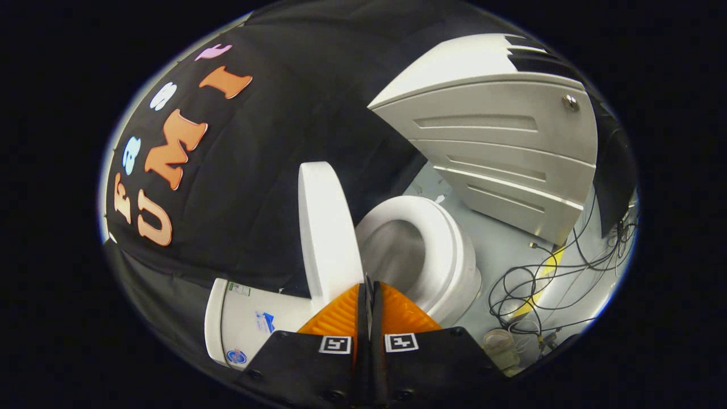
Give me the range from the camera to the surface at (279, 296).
47.1 centimeters or so.
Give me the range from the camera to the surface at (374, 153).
102.5 centimeters or so.
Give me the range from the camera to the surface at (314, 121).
79.8 centimeters or so.
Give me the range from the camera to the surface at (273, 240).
98.3 centimeters or so.
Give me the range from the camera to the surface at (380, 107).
31.7 centimeters or so.
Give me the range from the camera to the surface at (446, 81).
16.0 centimeters or so.
